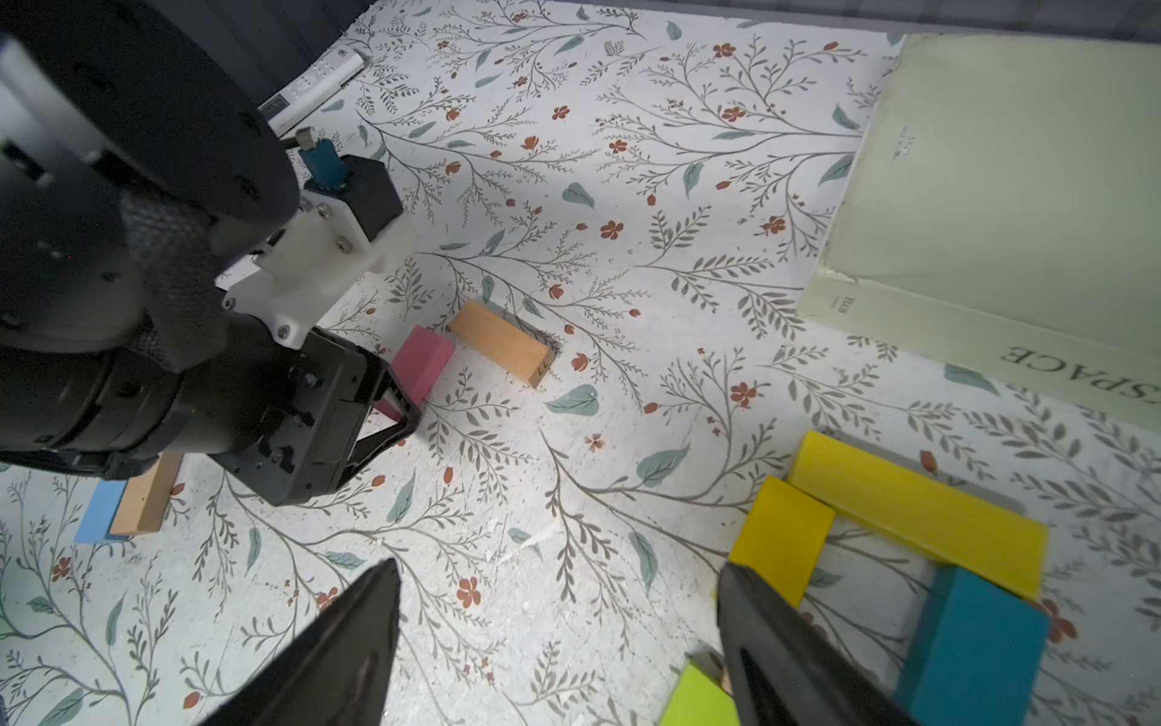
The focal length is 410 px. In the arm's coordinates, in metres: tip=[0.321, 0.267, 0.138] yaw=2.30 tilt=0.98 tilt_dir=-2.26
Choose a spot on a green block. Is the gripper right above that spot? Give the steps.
Green block: pixel (696, 701)
Going straight down, the gripper lands at: (620, 593)
Error right in the image ≈ 0.031 m
Error up in the image ≈ -0.036 m
Image right, in the arm's axes = (cos(yaw), sin(yaw)) = (cos(2.30), sin(2.30)) = (-0.666, 0.746)
Image up, in the arm's axes = (-sin(yaw), cos(yaw)) = (-0.746, -0.666)
Move = error right × image right + error up × image up = 0.031 × (-0.666, 0.746) + (-0.036) × (-0.746, -0.666) = (0.006, 0.047) m
Target = tip + move = (0.321, 0.267) + (0.006, 0.047) = (0.327, 0.314) m
Length of the move = √(0.006² + 0.047²) = 0.047 m
Lined up (within 0.02 m)? 0.047 ≥ 0.02, so no
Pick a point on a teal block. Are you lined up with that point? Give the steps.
Teal block: pixel (972, 654)
Going straight down, the gripper lands at: (620, 593)
Error right in the image ≈ 0.134 m
Error up in the image ≈ -0.018 m
Image right, in the arm's axes = (cos(yaw), sin(yaw)) = (cos(2.30), sin(2.30)) = (-0.666, 0.746)
Image up, in the arm's axes = (-sin(yaw), cos(yaw)) = (-0.746, -0.666)
Move = error right × image right + error up × image up = 0.134 × (-0.666, 0.746) + (-0.018) × (-0.746, -0.666) = (-0.076, 0.112) m
Target = tip + move = (0.321, 0.267) + (-0.076, 0.112) = (0.245, 0.379) m
Length of the move = √((-0.076)² + 0.112²) = 0.135 m
Lined up (within 0.02 m)? 0.135 ≥ 0.02, so no
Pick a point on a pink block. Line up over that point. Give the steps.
Pink block: pixel (421, 365)
Going straight down, the gripper lands at: (620, 593)
Error right in the image ≈ -0.124 m
Error up in the image ≈ 0.125 m
Image right, in the arm's axes = (cos(yaw), sin(yaw)) = (cos(2.30), sin(2.30)) = (-0.666, 0.746)
Image up, in the arm's axes = (-sin(yaw), cos(yaw)) = (-0.746, -0.666)
Move = error right × image right + error up × image up = -0.124 × (-0.666, 0.746) + 0.125 × (-0.746, -0.666) = (-0.011, -0.176) m
Target = tip + move = (0.321, 0.267) + (-0.011, -0.176) = (0.310, 0.091) m
Length of the move = √((-0.011)² + (-0.176)²) = 0.176 m
Lined up already (within 0.02 m)? 0.176 ≥ 0.02, so no
